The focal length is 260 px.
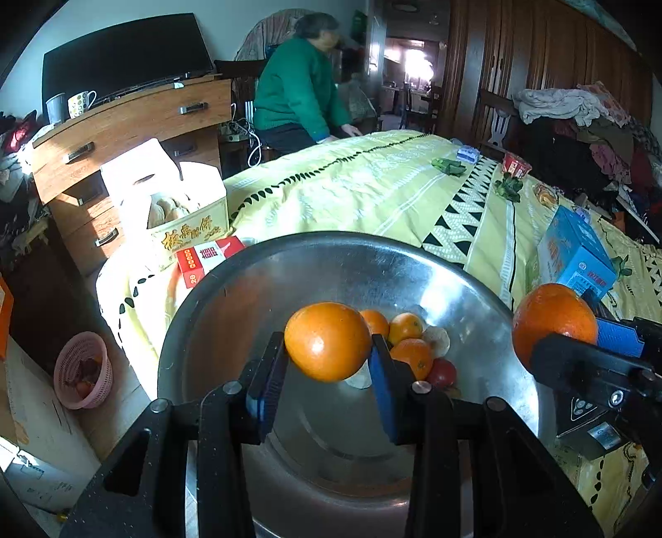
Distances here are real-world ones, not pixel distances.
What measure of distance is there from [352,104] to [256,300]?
189.5 cm

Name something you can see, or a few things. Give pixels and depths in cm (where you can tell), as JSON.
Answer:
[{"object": "steel basin", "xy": [232, 290], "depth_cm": 18.3}, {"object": "yellow bedcover", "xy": [372, 186], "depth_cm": 52.4}, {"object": "red packet", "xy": [207, 259], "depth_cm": 26.8}, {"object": "smooth orange", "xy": [328, 340], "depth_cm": 9.3}, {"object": "blue carton", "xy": [575, 257]}]

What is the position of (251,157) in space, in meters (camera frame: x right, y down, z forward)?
(-0.391, -0.583, 1.115)

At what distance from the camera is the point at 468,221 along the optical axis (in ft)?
1.519

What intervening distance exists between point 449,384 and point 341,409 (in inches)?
4.07

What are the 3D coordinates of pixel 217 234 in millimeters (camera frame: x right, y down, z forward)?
(-167, -61, 345)

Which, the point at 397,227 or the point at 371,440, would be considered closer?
the point at 371,440

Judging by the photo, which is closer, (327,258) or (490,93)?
(327,258)

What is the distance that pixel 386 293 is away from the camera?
263 millimetres

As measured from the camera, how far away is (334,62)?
1.267 m

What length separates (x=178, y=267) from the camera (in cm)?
27.3

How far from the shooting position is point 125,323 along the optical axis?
0.219 m

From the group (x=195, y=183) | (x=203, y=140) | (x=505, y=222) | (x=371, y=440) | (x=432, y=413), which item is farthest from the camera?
(x=203, y=140)

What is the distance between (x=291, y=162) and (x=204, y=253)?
1.305 feet

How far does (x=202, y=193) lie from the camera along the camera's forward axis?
336 millimetres

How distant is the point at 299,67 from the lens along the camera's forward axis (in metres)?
0.790

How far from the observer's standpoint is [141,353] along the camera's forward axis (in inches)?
8.15

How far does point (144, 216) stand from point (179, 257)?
0.240 feet
